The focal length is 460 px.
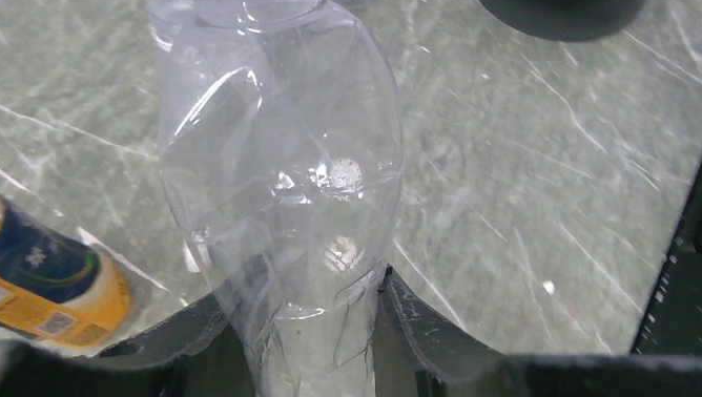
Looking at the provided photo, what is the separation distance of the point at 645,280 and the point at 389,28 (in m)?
0.340

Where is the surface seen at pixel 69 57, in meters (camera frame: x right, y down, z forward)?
(-0.288, -0.145, 0.460)

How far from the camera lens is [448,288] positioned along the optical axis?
14.45 inches

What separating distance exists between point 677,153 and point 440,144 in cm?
22.3

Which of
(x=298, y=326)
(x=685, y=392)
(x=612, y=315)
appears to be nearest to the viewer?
(x=685, y=392)

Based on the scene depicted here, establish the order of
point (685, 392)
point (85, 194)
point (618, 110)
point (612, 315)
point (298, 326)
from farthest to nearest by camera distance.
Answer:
point (618, 110) > point (85, 194) > point (612, 315) > point (298, 326) > point (685, 392)

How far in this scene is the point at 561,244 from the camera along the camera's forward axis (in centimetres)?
38.7

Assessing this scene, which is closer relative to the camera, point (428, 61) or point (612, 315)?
point (612, 315)

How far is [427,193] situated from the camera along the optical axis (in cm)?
40.4

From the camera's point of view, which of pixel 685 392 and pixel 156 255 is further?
pixel 156 255

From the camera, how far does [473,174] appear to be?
41.4 cm

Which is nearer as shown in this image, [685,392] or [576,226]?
[685,392]

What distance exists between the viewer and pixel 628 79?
469 mm

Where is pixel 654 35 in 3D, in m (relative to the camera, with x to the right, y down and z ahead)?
(0.325, -0.175, 0.496)

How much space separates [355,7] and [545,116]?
22.8cm

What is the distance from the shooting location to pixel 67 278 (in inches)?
10.55

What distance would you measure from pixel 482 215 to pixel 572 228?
0.077 m

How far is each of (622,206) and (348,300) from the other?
1.264 ft

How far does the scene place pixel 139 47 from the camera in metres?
0.468

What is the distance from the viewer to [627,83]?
46.6 centimetres

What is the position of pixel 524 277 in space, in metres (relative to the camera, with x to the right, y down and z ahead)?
(0.143, 0.065, 0.373)

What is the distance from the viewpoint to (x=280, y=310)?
9.7 centimetres

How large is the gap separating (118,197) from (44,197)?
0.065m
